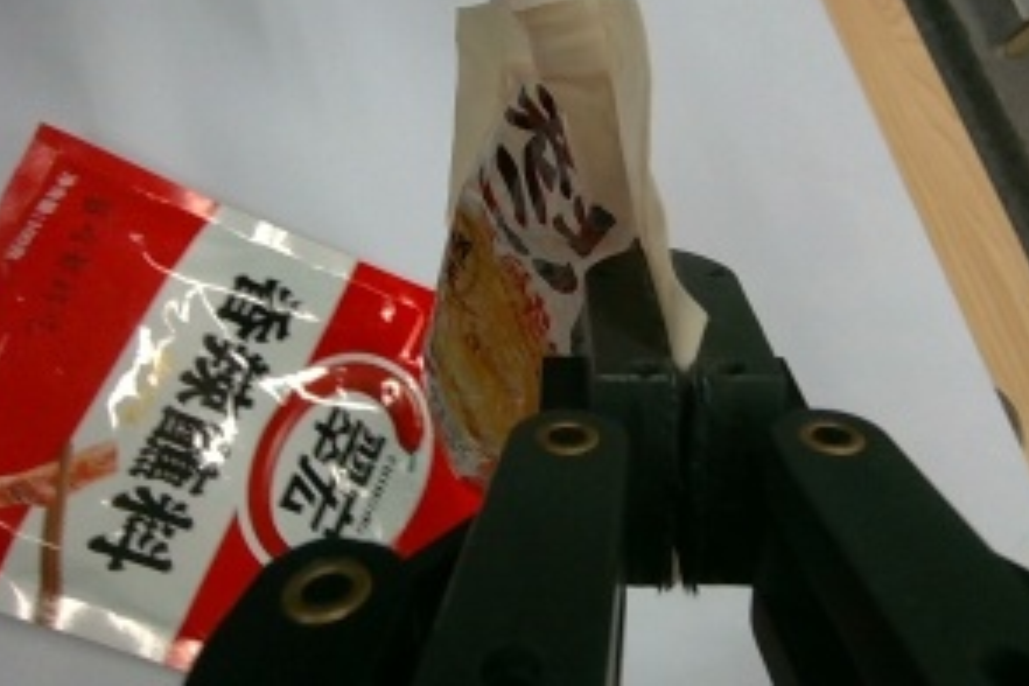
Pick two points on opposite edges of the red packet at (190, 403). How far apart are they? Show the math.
Real size ≈ 15.1 cm
Endpoints: (91, 634), (267, 226)
Size in the image = √((267 − 91)² + (634 − 226)²) = 444 px
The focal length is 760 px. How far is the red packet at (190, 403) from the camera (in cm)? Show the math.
Depth = focal length × real size / size in the image = 760 × 15.1 / 444 = 25.8 cm
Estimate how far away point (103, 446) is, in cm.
25.6
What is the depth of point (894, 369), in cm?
38.0
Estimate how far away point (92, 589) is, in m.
0.25
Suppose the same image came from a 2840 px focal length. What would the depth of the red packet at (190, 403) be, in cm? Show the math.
Depth = focal length × real size / size in the image = 2840 × 15.1 / 444 = 96.6 cm
